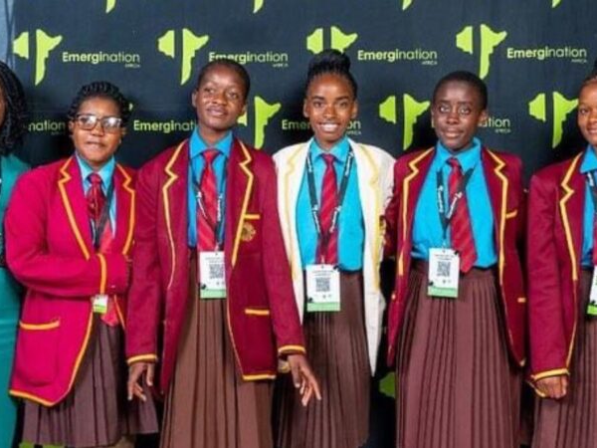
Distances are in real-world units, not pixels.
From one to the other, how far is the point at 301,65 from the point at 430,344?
136cm

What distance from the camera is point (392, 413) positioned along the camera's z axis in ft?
12.3

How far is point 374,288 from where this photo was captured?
309 cm

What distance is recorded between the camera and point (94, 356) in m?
3.04

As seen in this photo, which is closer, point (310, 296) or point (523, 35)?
point (310, 296)

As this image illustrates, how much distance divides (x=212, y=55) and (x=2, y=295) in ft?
4.09

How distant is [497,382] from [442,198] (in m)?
0.61

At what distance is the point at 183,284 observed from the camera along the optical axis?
2.89 metres

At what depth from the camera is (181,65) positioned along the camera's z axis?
3867 mm

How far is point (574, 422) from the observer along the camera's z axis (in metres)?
2.85

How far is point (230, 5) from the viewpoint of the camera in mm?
3831

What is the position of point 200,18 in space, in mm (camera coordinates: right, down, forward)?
(-385, -817, 3852)

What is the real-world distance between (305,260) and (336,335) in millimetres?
262

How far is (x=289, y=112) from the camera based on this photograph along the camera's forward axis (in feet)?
12.5

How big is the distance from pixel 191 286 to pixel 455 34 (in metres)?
1.51

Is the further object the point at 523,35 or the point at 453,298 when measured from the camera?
the point at 523,35

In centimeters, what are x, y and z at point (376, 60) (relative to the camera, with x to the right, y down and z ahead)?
(31, -64, 373)

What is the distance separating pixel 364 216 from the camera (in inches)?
122

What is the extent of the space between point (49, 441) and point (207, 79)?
122 cm

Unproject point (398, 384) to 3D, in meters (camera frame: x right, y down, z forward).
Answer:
(0.32, 0.52, 3.06)

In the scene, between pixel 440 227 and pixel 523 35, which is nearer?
pixel 440 227
